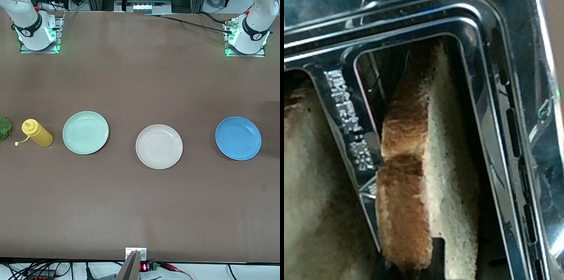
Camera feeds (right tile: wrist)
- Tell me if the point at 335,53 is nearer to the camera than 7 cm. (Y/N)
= N
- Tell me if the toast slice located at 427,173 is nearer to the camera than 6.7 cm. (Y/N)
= N
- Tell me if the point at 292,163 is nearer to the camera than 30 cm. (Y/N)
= Y
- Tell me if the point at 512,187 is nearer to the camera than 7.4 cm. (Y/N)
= N
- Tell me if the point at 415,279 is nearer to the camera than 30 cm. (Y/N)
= Y
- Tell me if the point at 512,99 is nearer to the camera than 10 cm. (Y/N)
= N
